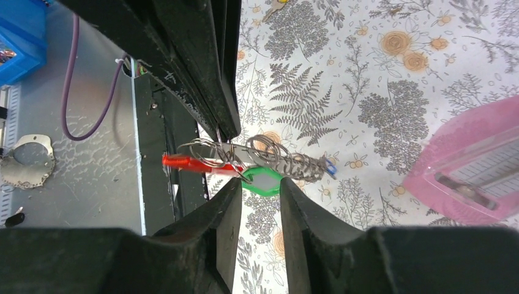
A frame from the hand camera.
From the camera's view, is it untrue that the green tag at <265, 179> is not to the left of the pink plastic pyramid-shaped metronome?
yes
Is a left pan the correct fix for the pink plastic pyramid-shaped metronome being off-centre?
no
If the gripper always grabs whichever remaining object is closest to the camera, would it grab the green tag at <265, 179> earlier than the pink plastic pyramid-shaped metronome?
yes
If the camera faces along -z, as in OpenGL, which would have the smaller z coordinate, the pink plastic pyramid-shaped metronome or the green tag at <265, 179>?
the pink plastic pyramid-shaped metronome
